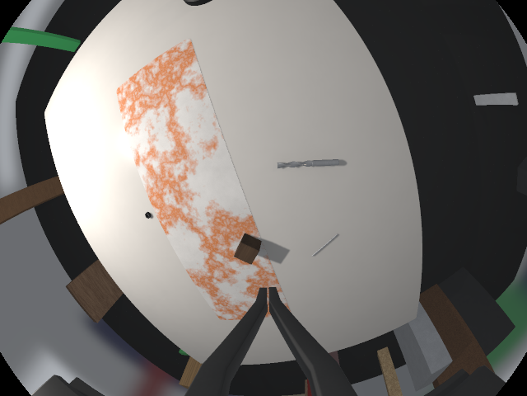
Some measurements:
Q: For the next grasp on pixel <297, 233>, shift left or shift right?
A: right
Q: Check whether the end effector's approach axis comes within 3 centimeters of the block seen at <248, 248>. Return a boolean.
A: false
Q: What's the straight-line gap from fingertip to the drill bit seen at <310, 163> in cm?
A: 22.9 centimeters
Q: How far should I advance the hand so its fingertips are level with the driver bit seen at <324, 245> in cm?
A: 22.7 centimeters
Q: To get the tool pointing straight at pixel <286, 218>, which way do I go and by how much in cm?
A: 3.6 centimeters right; 2.6 centimeters up
